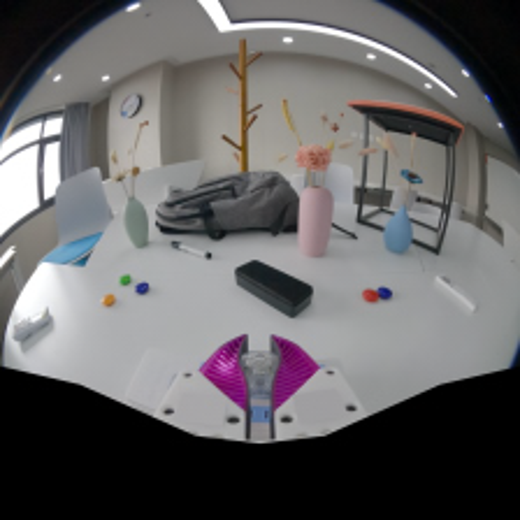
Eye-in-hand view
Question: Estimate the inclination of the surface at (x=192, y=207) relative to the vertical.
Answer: 51°

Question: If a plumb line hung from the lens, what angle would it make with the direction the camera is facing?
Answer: 62°

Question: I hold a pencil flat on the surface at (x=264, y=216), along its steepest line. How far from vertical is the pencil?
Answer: 7°

